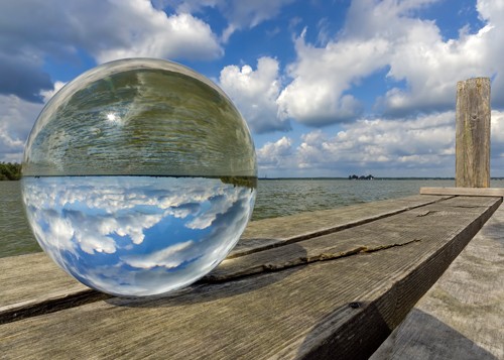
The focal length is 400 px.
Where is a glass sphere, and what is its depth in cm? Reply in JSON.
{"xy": [138, 177], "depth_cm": 14.8}
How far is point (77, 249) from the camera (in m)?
0.146
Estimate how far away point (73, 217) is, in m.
0.144
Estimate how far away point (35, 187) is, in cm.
15.5
